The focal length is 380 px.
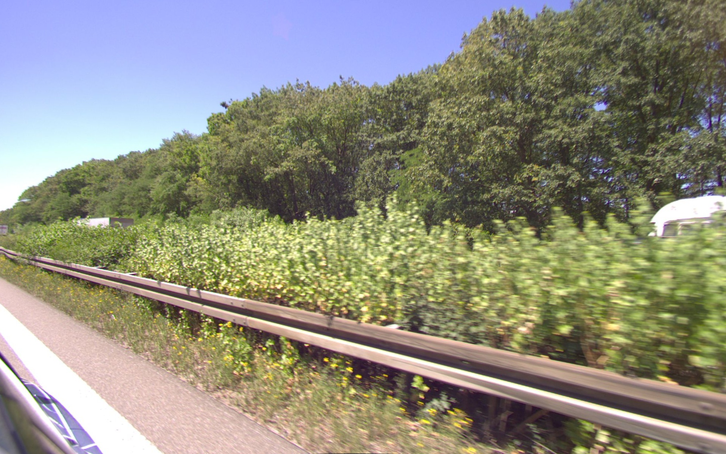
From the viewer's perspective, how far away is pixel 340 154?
183 feet

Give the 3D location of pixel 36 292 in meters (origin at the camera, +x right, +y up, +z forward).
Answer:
(-7.83, -1.59, 9.19)

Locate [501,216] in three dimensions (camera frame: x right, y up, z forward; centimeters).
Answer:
(1177, 71, 3073)

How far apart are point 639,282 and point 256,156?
169ft

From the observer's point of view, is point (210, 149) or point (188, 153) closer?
point (210, 149)

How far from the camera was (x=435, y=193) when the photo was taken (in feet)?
115

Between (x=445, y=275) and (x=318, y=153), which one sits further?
(x=318, y=153)

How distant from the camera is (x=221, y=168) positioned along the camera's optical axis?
5025 centimetres

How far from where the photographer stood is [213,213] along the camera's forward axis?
58.8 meters

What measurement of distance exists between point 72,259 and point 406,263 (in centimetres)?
921

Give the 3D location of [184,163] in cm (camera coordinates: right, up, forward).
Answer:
(-3533, 1228, 7704)

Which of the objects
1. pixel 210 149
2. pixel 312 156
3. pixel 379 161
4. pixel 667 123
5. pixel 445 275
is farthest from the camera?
pixel 210 149

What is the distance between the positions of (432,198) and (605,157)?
46.7ft

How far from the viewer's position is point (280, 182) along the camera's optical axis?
66262 millimetres

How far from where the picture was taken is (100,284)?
10082 mm

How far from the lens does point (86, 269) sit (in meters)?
7.91

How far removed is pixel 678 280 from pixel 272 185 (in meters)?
55.6

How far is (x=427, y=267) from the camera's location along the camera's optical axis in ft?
9.98

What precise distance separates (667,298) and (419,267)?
170 cm

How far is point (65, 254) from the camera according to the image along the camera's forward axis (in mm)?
9616

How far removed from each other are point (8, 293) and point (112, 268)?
3634mm

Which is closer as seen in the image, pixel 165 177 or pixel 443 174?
pixel 443 174

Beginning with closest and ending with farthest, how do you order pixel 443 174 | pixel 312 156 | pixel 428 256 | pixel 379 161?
pixel 428 256, pixel 443 174, pixel 379 161, pixel 312 156
